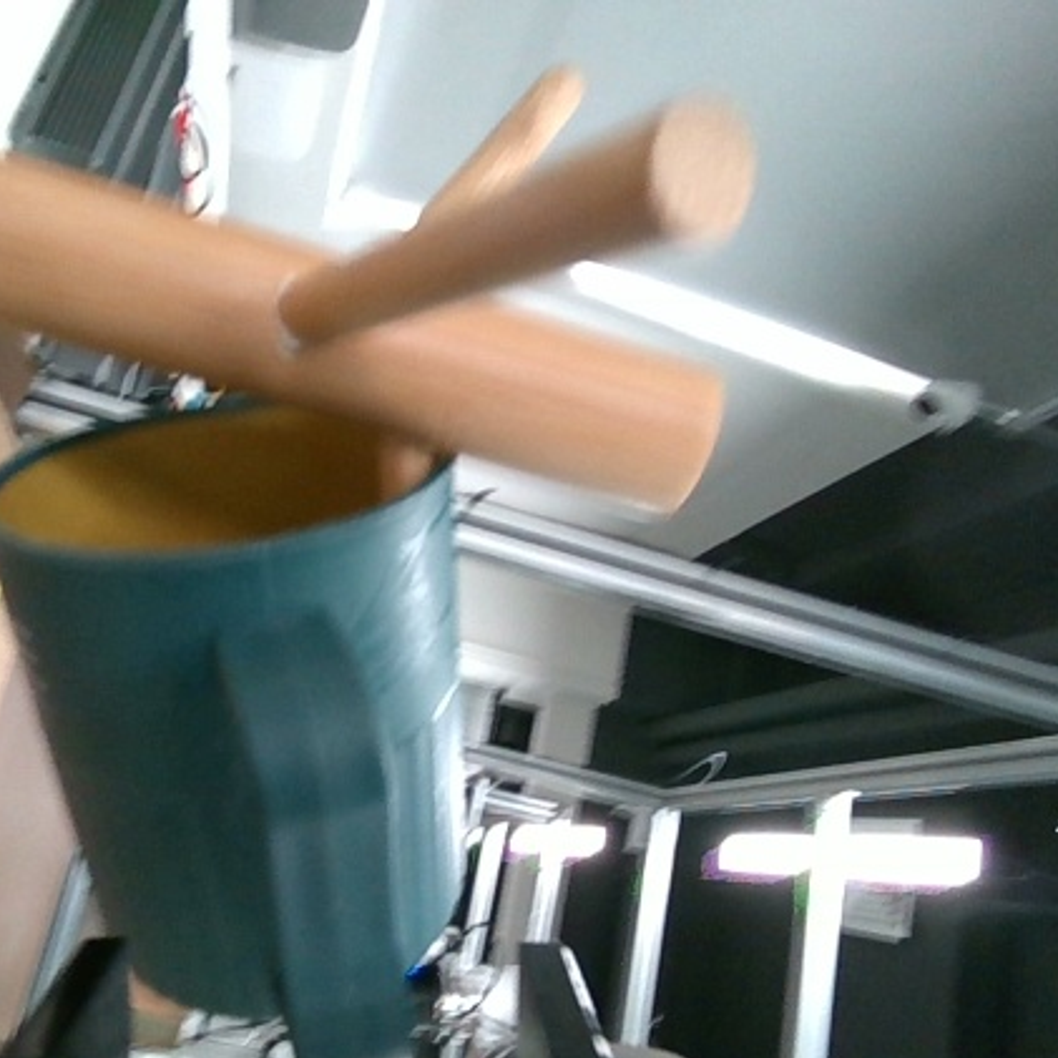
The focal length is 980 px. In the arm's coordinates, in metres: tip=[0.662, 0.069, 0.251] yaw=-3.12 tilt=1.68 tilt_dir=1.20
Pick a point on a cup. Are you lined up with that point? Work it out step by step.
Cup: pixel (237, 616)
Going straight down, the gripper lands at: (198, 957)
Offset right in the picture ~ 0.066 m
Offset up in the picture ~ 0.001 m
Picture right, in the arm's axes = (cos(yaw), sin(yaw)) = (cos(-3.12), sin(-3.12)) = (-1.000, -0.022)
Picture up, in the arm's axes = (-sin(yaw), cos(yaw)) = (0.022, -1.000)
Move = offset right * picture right + offset up * picture up = 0.066 * (-1.000, -0.022) + 0.001 * (0.022, -1.000) = (-0.066, -0.002) m
Goal = tip + move = (0.662, 0.069) + (-0.066, -0.002) = (0.596, 0.067) m
Length of the move = sqrt((-0.066)**2 + (-0.002)**2) = 0.066 m
Lined up (within 0.02 m)? 0.066 >= 0.02, so no
